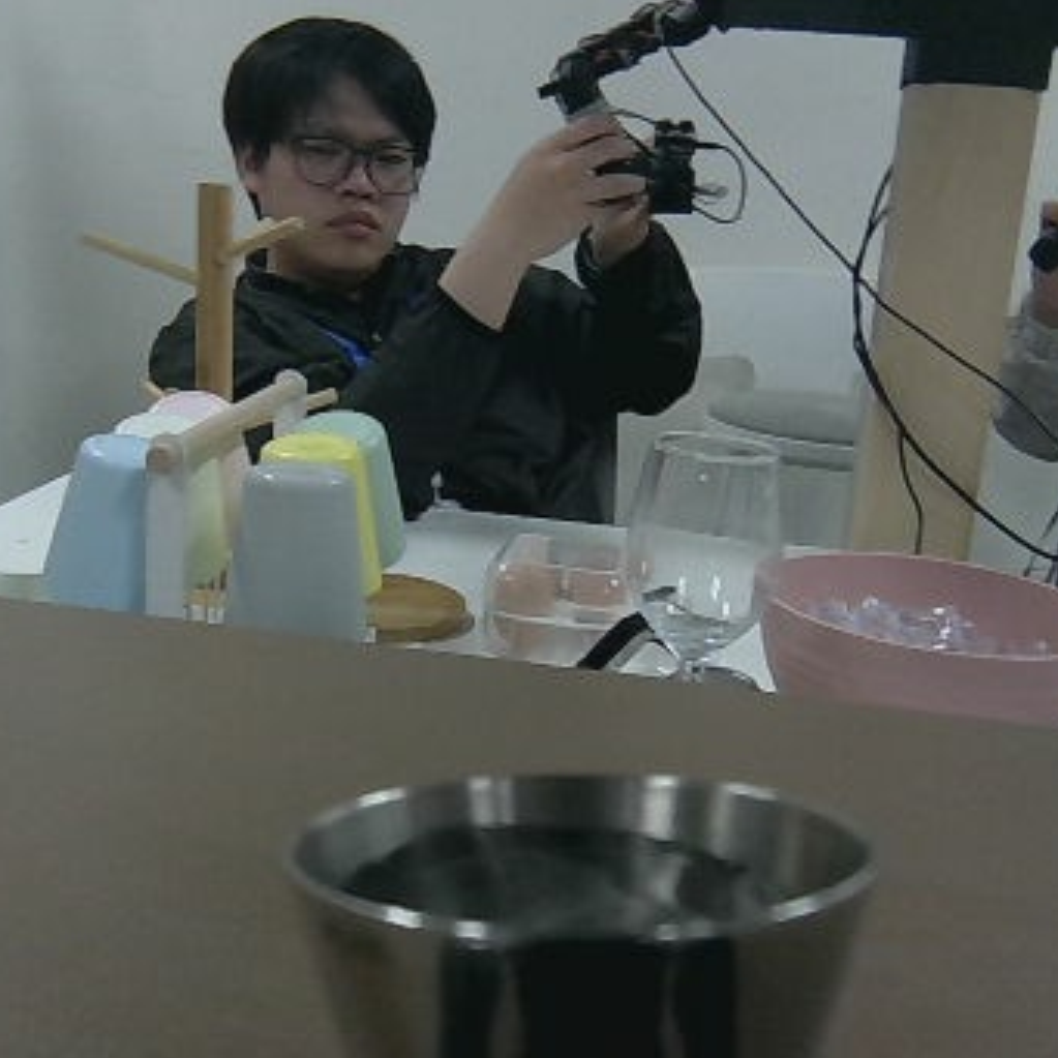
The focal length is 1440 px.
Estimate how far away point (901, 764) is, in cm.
56.9
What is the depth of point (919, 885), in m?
0.47
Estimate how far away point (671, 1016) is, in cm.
9.6
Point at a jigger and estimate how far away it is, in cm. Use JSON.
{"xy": [584, 972], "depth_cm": 9.4}
